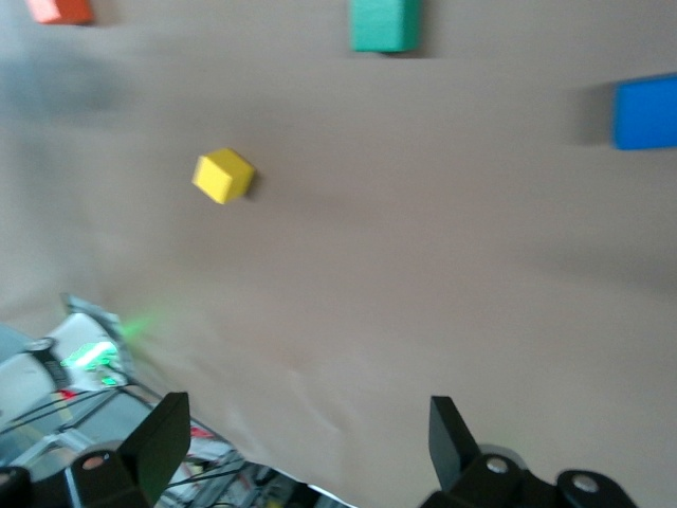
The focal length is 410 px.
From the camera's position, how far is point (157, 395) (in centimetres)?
101.0

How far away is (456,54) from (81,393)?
116.4cm

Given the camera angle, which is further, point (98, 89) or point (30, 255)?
point (30, 255)

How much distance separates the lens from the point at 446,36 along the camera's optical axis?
1.272 ft

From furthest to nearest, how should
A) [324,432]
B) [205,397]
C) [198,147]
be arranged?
1. [205,397]
2. [324,432]
3. [198,147]

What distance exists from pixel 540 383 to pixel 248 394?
1.799 feet

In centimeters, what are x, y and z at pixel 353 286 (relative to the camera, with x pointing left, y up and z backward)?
(-1.7, -4.2, -57.0)

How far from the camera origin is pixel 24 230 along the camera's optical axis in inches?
37.66

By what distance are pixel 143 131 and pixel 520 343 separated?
0.619 metres

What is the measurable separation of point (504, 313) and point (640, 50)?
0.286 meters

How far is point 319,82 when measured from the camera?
465 millimetres

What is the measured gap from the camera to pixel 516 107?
38.6 centimetres

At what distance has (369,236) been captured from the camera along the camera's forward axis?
523 millimetres

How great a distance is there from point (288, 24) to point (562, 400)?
1.796 ft

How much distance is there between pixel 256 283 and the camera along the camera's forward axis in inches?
25.99

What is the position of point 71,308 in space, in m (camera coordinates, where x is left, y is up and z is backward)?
(0.681, -0.133, -1.024)

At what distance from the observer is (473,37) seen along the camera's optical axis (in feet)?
1.239

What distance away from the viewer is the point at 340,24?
0.427 m

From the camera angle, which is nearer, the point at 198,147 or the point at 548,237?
the point at 548,237

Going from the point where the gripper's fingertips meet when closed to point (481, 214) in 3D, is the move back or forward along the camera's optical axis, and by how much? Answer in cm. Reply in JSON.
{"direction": "forward", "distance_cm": 28.2}

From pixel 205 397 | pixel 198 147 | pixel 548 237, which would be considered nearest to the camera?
pixel 548 237

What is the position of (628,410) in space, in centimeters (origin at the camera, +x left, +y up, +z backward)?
(-32.9, -17.6, -46.3)

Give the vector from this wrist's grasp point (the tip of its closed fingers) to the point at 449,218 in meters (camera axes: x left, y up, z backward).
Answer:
(-0.133, 0.102, -0.301)

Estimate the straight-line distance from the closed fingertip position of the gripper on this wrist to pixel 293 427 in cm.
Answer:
69.0

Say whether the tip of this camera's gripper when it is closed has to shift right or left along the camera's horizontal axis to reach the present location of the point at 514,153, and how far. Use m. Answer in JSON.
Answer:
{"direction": "right", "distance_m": 0.183}

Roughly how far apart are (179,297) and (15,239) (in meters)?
0.553

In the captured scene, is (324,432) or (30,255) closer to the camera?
(324,432)
